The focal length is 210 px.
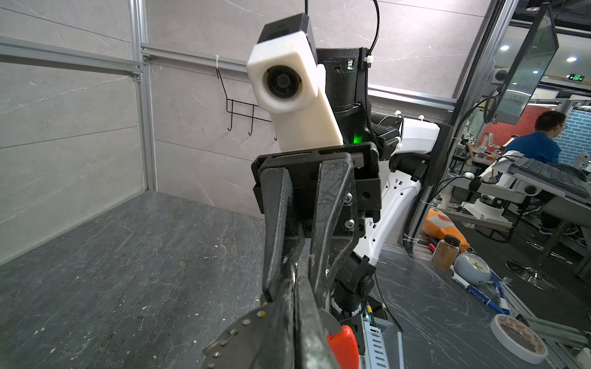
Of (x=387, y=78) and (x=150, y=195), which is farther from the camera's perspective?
(x=150, y=195)

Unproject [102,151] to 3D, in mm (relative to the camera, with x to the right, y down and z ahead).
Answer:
(-605, -68, 649)

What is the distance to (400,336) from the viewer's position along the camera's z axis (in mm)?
456

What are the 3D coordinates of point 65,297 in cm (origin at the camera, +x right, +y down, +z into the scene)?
(-45.9, 22.9, 41.3)

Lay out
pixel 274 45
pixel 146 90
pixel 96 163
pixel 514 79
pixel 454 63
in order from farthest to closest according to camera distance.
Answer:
pixel 146 90 > pixel 96 163 > pixel 454 63 > pixel 514 79 > pixel 274 45

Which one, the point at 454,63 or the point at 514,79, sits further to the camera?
the point at 454,63

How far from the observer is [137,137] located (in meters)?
0.763

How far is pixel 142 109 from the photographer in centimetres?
74.6

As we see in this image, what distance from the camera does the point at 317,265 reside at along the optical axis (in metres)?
0.105

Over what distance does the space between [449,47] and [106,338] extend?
994 millimetres

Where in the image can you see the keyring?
(236, 329)

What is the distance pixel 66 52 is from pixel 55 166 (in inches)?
10.61

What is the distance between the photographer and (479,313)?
0.544m

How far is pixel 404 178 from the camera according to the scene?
0.443 m

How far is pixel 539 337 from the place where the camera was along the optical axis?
1.601 feet

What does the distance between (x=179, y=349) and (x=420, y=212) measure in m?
0.728

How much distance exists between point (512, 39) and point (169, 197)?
1147 millimetres

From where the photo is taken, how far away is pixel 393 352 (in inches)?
16.71
